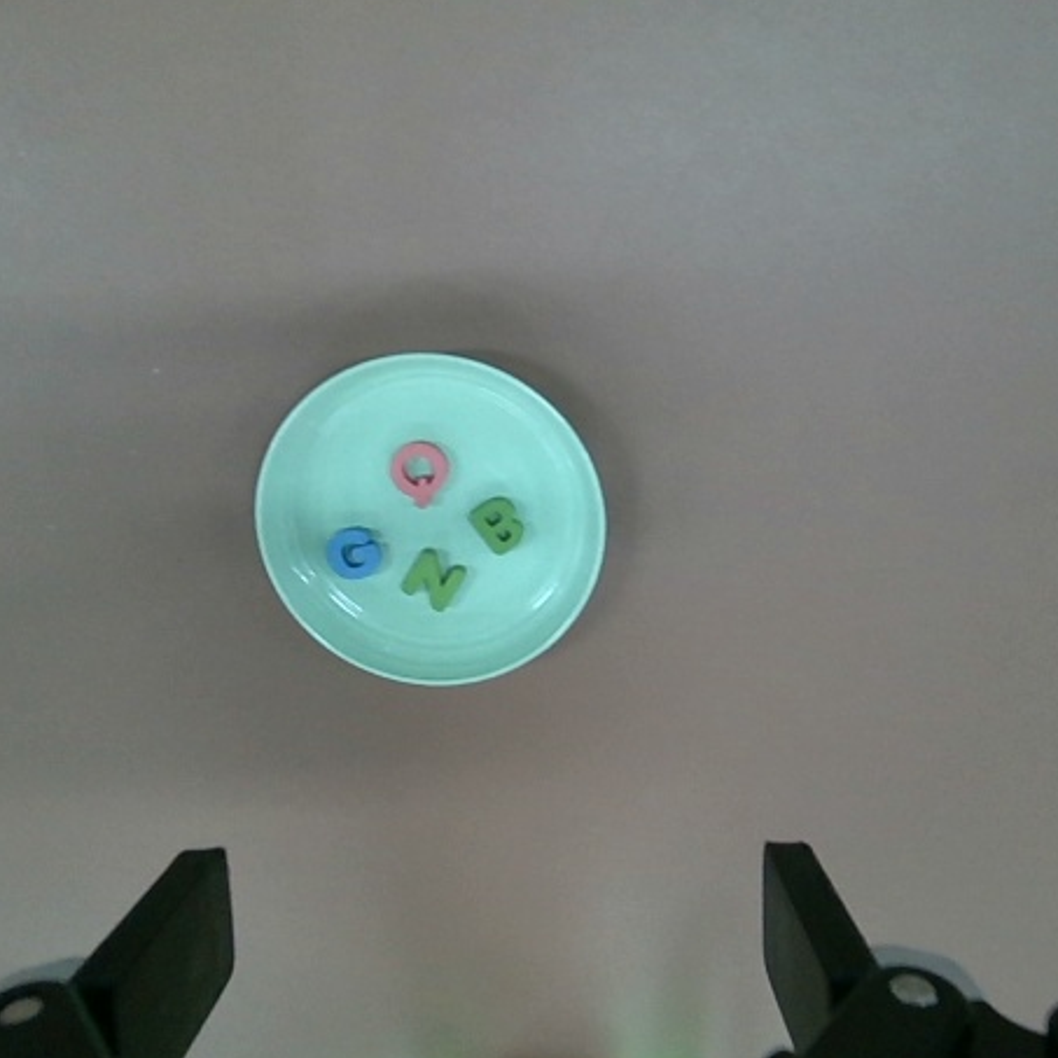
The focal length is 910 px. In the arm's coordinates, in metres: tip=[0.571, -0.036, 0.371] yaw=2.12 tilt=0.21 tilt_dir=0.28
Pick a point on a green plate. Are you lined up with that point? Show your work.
Green plate: at (533, 447)
Going straight down, the gripper lands at: (565, 440)
Gap right in the image ≈ -0.019 m
Gap up in the image ≈ -0.007 m
Image right, in the arm's axes = (cos(yaw), sin(yaw)) = (cos(2.12), sin(2.12)) = (-0.522, 0.853)
Image up, in the arm's axes = (-sin(yaw), cos(yaw)) = (-0.853, -0.522)
Move = gap right × image right + gap up × image up = -0.019 × (-0.522, 0.853) + (-0.007) × (-0.853, -0.522) = (0.016, -0.013) m
Goal = tip + move = (0.571, -0.036) + (0.016, -0.013) = (0.587, -0.049) m
Length of the move = √(0.016² + (-0.013)²) = 0.021 m
Lined up (within 0.02 m)? 0.021 ≥ 0.02, so no
